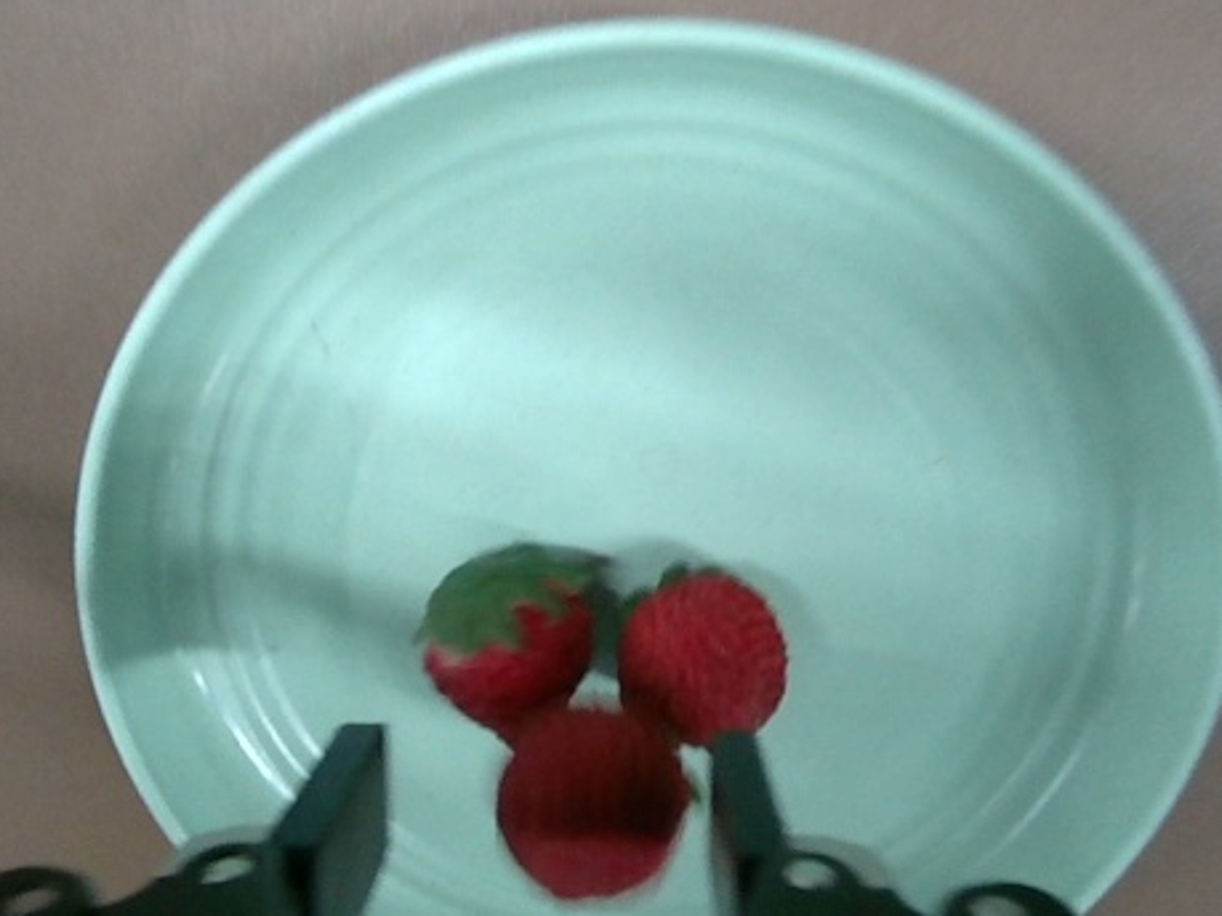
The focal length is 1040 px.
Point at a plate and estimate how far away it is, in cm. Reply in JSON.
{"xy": [650, 291], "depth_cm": 18.0}
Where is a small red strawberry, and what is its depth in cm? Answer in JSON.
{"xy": [592, 797], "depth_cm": 16.3}
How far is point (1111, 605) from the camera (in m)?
0.19
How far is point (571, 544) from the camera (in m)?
0.20
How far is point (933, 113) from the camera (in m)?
0.16
